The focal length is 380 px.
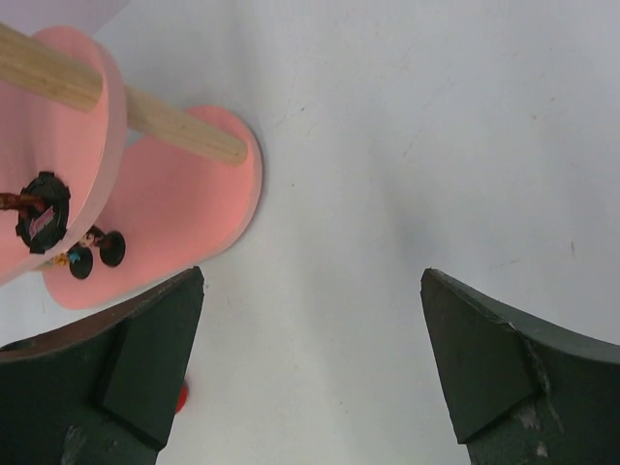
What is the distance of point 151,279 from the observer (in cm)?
45.7

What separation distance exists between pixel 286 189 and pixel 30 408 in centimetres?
35.7

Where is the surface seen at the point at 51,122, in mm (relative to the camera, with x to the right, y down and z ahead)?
(-194, -83, 277)

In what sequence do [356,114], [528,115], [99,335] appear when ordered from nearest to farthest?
[99,335]
[528,115]
[356,114]

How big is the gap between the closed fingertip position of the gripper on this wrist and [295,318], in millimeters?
251

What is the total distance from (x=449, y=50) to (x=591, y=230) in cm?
19.6

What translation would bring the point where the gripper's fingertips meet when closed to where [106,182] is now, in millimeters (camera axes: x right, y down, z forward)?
(-141, -53, 108)

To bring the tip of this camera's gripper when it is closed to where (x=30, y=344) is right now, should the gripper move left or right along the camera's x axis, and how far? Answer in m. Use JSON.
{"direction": "left", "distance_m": 0.058}

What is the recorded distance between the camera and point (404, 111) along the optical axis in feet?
1.173

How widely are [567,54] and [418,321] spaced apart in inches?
9.83

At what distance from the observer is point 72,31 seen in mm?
275

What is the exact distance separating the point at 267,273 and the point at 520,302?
9.51 inches

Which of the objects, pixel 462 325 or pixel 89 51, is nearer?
pixel 462 325

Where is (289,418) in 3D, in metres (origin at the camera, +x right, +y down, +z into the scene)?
(-0.026, 0.187, 0.384)

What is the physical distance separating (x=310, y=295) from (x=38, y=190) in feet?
0.802

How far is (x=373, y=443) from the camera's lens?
1.127 feet

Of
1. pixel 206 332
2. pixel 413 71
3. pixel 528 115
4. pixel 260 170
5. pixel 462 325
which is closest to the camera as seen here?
pixel 462 325

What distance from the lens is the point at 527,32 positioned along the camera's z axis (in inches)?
12.42

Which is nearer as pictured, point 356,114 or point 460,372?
point 460,372

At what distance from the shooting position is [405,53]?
1.188 feet

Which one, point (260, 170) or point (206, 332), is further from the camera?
point (206, 332)

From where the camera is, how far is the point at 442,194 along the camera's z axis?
0.336 meters

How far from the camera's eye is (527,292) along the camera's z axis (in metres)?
0.299

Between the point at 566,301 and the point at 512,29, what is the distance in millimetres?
231

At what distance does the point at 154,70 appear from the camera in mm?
522

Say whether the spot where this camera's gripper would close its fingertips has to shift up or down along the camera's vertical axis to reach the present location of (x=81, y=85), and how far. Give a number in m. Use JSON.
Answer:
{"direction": "up", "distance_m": 0.113}

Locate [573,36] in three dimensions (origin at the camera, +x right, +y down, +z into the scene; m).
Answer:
(0.208, -0.159, 0.300)
